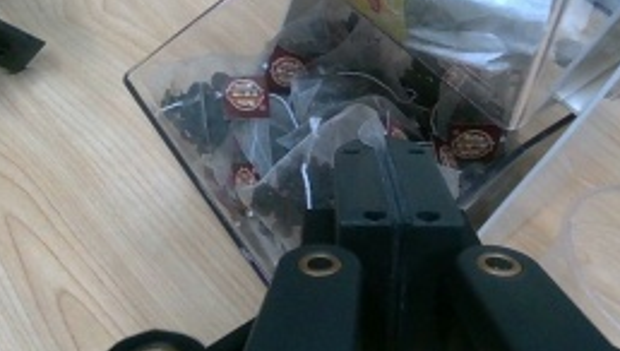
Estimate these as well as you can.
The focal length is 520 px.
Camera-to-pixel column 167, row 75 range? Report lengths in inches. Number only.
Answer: 8.7
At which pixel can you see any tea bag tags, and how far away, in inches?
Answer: column 246, row 94, 8.8 inches
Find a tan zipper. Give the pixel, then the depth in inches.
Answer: no tan zipper visible
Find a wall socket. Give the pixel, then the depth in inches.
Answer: no wall socket in view
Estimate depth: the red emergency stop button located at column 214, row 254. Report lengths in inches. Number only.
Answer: not in this picture
